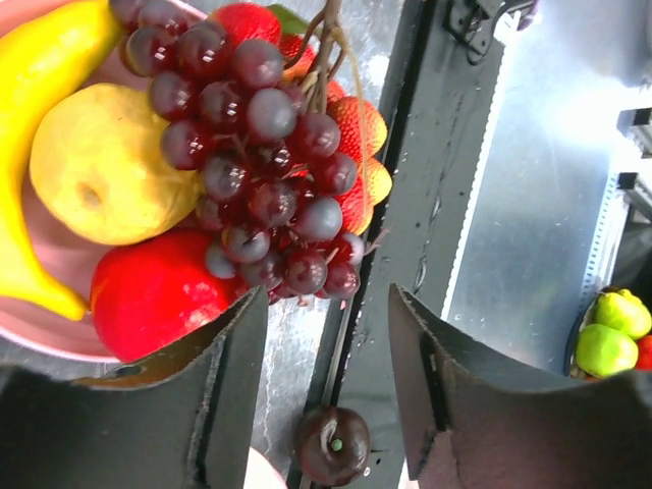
Would cropping away the left half of the photo leave the round yellow fruit near x=100, y=173 in it?
Options: no | yes
no
If you scanned the image starting at its right edge, which would you reach last, the red apple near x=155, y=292 or the banana?
Options: the banana | the red apple
the banana
Suppose the red apple gets carried past the banana to its far side. Would it go right or left across the image?
Options: right | left
left
Which direction of camera yaw, right or left, would take the round yellow fruit near x=100, y=173 farther from the middle of the image?
Options: right | left
right
If the items were listed from top to bottom as they appear in the image, would the red apple come after the round yellow fruit near x=100, y=173?
Options: yes | no
yes
